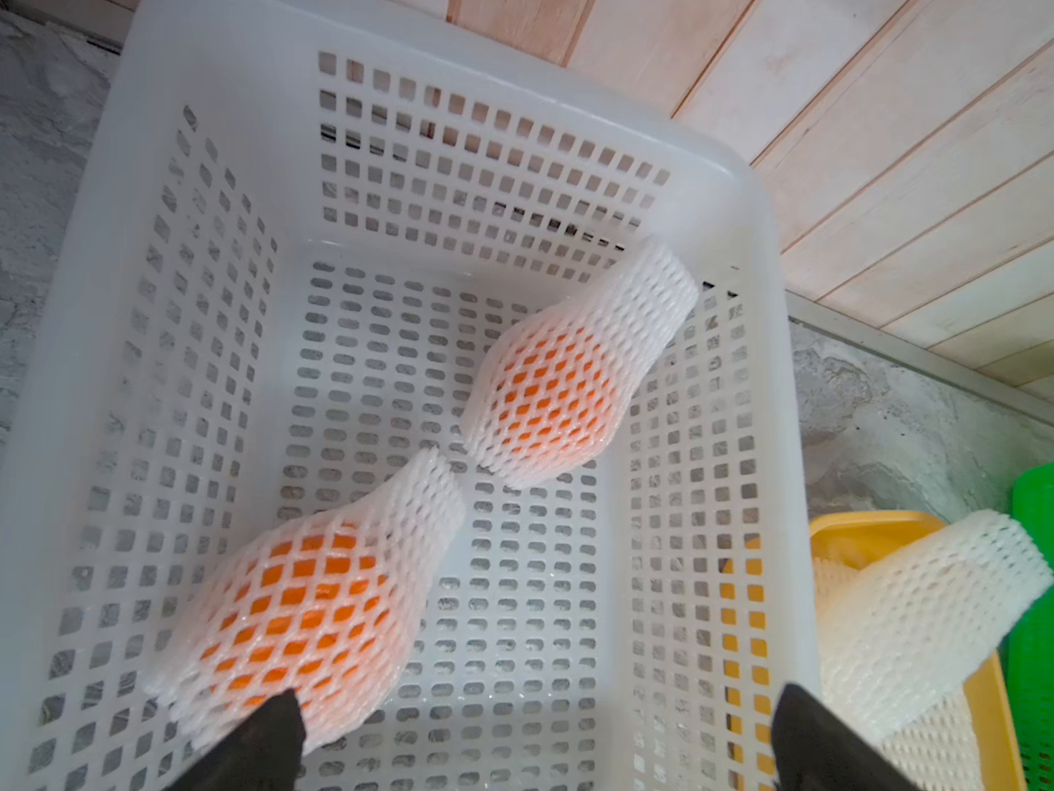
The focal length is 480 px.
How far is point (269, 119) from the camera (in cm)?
19.5
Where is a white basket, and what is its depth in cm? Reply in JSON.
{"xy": [354, 185], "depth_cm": 22.8}
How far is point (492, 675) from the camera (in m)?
0.246
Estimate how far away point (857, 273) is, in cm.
37.9
